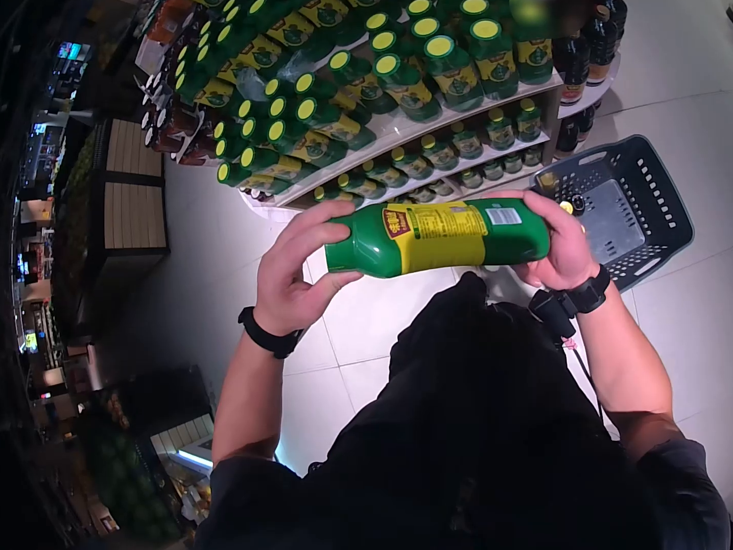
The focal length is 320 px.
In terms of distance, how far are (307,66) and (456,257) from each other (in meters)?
0.599

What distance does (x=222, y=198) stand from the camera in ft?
6.607

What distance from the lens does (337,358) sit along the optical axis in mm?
1733

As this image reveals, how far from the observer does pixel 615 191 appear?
3.362 ft

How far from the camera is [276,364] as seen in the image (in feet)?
1.127

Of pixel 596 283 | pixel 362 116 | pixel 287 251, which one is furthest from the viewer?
pixel 362 116

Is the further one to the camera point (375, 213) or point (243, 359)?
point (243, 359)

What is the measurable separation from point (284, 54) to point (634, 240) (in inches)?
57.11

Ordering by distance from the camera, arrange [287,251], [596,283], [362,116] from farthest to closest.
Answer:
[362,116]
[596,283]
[287,251]

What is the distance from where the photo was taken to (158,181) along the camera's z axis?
2434 millimetres

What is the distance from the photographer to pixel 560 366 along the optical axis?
1.168 feet

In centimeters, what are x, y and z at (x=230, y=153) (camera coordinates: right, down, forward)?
(-33.0, -28.6, 65.8)

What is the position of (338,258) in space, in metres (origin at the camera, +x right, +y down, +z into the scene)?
(-0.024, -0.014, 0.269)

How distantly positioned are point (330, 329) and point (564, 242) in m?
1.566

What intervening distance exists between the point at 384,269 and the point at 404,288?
4.077 feet

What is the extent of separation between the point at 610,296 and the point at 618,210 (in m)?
1.133

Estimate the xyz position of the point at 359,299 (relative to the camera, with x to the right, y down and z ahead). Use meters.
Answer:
(-0.038, 0.127, 1.625)

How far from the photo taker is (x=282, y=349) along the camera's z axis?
342mm

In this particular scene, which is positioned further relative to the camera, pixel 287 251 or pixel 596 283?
pixel 596 283

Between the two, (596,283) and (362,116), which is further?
(362,116)

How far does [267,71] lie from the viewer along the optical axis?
57.6 cm

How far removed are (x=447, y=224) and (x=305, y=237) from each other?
0.127m

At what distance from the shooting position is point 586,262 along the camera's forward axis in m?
0.279
